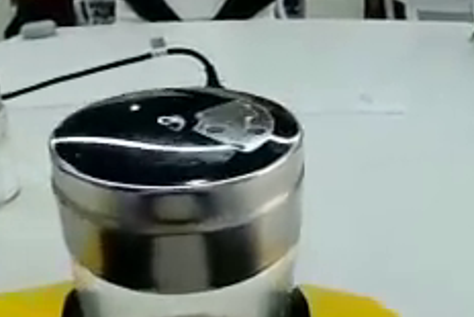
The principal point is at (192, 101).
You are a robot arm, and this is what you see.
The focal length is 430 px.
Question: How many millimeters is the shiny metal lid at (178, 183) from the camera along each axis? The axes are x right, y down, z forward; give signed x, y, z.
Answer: -1, 14, 70

